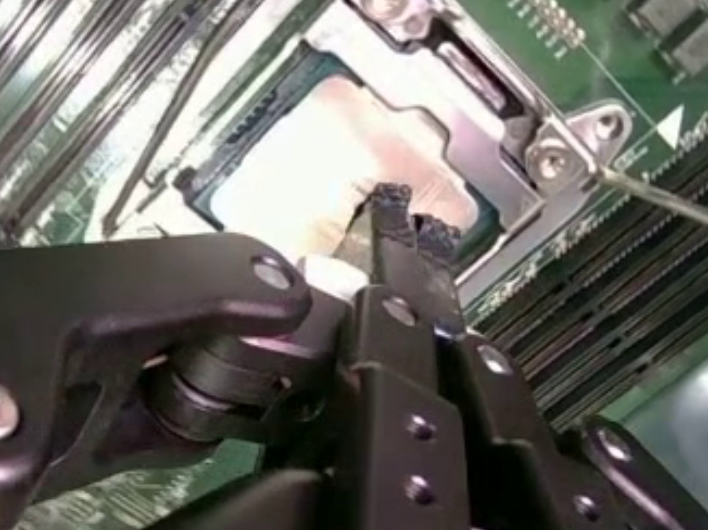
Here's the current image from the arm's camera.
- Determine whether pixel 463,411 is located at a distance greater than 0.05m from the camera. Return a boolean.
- true
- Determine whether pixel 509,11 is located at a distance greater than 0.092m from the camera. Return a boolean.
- true
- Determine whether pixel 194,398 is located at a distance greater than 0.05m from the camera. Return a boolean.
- true
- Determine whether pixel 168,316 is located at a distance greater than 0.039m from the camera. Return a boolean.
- true
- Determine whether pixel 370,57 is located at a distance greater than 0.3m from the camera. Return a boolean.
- false
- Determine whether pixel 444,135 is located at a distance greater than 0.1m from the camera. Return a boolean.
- true
